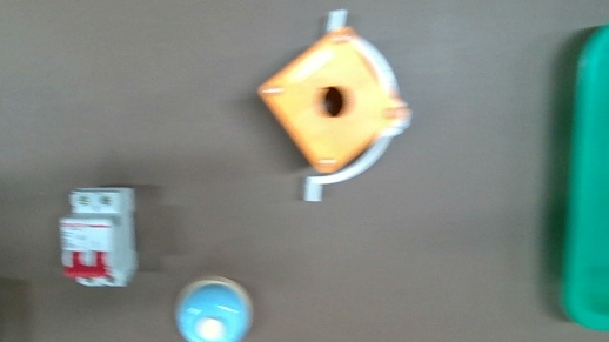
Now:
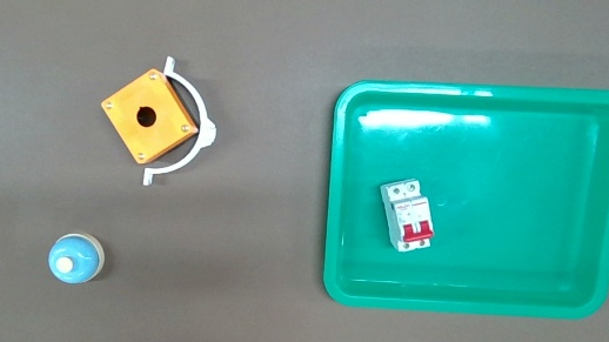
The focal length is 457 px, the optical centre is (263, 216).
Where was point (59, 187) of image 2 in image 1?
[178, 218]
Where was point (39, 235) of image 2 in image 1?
[154, 288]
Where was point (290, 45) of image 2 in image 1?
out of view
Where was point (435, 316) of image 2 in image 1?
out of view
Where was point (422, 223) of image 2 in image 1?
out of view
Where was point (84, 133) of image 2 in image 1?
[208, 137]
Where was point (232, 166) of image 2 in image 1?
[423, 159]
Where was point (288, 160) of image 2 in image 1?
[501, 142]
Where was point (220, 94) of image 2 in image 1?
[403, 59]
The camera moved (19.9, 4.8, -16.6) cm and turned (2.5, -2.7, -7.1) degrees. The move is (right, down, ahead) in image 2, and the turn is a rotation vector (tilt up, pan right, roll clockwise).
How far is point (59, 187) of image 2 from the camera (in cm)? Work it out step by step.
Same point in image 1: (178, 218)
Lens distortion: small
Corrected for the turn = (178, 218) rotated by (-2.5, 2.7, 7.1) degrees = (199, 229)
Shift in x = 199 − 59 = 140 px
Pixels from centre = 199 − 263 = -64 px
Depth = (focal length × move right − pixels from centre × move ahead) / shift = (457 × 19.9 − (-64) × (-16.6)) / 140 = (9094.3 − 1062.4) / 140 = 8031.9 / 140 = 57.4 cm
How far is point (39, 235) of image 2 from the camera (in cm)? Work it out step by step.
Same point in image 1: (154, 288)
Lens distortion: small
Corrected for the turn = (154, 288) rotated by (-2.5, 2.7, 7.1) degrees = (167, 295)
Shift in x = 167 − 39 = 128 px
Pixels from centre = 167 − 263 = -96 px
Depth = (focal length × move right − pixels from centre × move ahead) / shift = (457 × 19.9 − (-96) × (-16.6)) / 128 = (9094.3 − 1593.6) / 128 = 7500.7 / 128 = 58.6 cm
